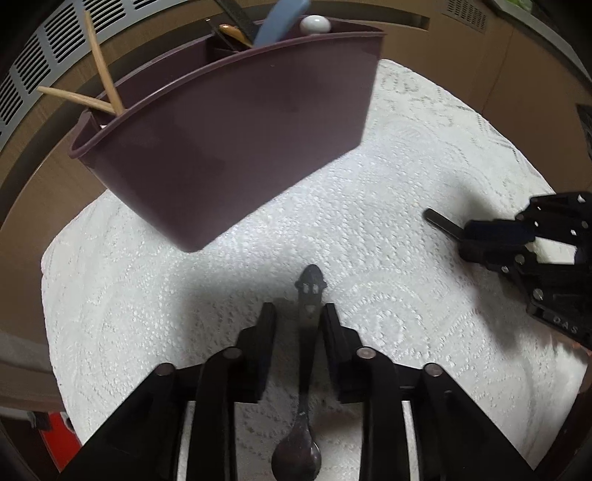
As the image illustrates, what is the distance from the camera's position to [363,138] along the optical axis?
0.572ft

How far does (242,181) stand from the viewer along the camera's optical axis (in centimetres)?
11.4

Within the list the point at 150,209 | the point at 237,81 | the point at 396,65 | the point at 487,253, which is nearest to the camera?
the point at 237,81

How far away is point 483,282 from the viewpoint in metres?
0.113

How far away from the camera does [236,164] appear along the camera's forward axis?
3.96 inches

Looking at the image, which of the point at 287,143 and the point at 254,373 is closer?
the point at 254,373

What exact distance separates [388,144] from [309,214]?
0.102m

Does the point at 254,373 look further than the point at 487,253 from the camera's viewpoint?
No

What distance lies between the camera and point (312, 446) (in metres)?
0.084

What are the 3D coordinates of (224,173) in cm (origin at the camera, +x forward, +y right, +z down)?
(9.9, -3.5, -3.6)

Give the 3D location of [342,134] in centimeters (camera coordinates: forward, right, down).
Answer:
(13.9, 3.0, -7.8)

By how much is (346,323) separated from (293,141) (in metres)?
0.101

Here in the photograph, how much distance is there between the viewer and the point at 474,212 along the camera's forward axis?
13.6 centimetres

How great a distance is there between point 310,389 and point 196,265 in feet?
0.324

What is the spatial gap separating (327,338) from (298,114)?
105mm

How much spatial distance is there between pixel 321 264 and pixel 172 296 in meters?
0.094

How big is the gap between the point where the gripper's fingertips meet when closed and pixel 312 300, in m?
0.016

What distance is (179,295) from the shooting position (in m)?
0.125

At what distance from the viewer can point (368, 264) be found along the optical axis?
126mm

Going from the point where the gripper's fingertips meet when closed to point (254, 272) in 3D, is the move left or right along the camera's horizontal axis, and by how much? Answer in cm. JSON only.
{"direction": "left", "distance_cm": 2.5}

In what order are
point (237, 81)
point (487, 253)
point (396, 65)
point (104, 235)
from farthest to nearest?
1. point (396, 65)
2. point (104, 235)
3. point (487, 253)
4. point (237, 81)

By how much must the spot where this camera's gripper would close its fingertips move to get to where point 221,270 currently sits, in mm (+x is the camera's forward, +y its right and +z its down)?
(1, -45, -23)

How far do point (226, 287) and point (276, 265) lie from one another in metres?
0.032

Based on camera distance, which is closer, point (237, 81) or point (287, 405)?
point (237, 81)

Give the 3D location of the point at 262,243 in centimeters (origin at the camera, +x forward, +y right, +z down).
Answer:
(13.7, -2.2, -0.4)

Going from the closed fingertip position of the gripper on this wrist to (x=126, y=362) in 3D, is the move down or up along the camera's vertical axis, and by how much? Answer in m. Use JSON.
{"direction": "down", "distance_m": 0.040}

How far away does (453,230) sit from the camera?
0.128m
